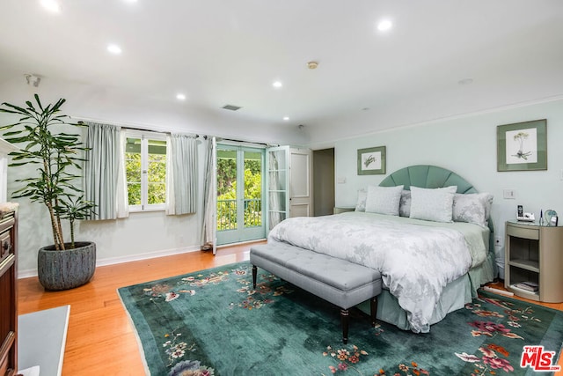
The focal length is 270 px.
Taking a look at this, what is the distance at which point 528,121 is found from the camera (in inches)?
126

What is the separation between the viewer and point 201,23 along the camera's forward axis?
2236 millimetres

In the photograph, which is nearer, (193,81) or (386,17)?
(386,17)

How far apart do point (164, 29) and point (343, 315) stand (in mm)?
2774

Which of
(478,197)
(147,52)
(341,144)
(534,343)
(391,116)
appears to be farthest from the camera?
(341,144)

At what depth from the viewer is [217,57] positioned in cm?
284

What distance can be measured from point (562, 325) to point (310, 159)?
4508mm

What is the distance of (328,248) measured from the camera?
2.70 metres

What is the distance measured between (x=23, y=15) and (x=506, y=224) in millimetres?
4979

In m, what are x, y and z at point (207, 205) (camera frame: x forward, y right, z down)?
(4.88, -1.35, 0.32)

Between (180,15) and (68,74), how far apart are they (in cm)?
219

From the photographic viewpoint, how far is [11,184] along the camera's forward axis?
3.36 metres

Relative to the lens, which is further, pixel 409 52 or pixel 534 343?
pixel 409 52

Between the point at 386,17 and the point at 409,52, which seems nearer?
the point at 386,17

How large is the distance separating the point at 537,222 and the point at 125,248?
552 centimetres

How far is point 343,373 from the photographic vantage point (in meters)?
1.68

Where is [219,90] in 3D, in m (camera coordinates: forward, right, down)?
(3.83, -0.89, -1.39)

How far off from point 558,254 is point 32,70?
608 centimetres

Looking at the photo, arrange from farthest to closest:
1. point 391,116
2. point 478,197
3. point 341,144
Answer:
1. point 341,144
2. point 391,116
3. point 478,197

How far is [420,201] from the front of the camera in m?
3.57

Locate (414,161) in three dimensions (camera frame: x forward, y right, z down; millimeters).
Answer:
(4316, 2147, -425)

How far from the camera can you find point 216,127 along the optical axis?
509 centimetres

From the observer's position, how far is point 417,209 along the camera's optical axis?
3564 mm
